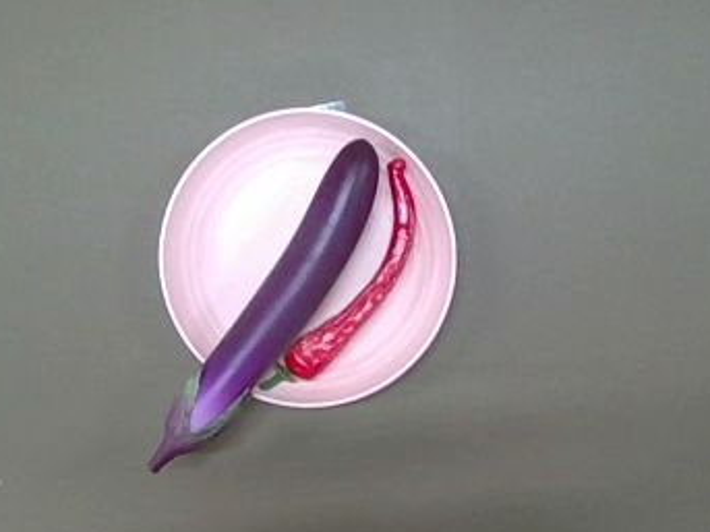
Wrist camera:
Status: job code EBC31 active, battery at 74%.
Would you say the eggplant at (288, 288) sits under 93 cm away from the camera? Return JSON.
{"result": true}
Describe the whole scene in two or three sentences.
A long purple eggplant and a wrinkled red chili pepper lie side by side on a round pink plate. The stem end of the eggplant hangs over the edge of the plate. The plate sits on a plain grey surface, with a small bit of something pale blue peeking out behind its top edge.
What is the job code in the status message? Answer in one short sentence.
The job code is EBC31.
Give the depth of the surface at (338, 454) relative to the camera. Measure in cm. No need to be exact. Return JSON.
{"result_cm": 56}
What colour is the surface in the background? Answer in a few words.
Plain grey
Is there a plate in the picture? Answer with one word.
Yes
